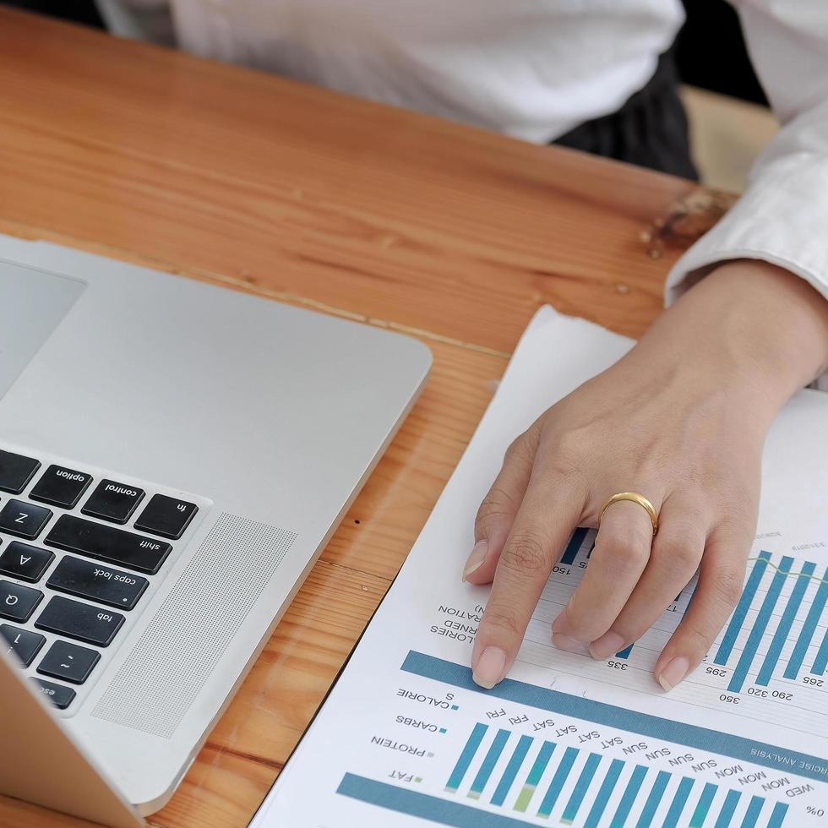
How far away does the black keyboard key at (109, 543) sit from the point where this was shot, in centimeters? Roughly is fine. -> Around 72cm
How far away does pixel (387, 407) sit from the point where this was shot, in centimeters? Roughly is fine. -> Around 78cm
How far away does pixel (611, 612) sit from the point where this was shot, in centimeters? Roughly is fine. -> Around 70cm
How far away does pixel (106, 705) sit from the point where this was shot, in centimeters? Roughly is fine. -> Around 67cm
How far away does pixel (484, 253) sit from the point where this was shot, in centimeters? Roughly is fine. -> Around 87cm
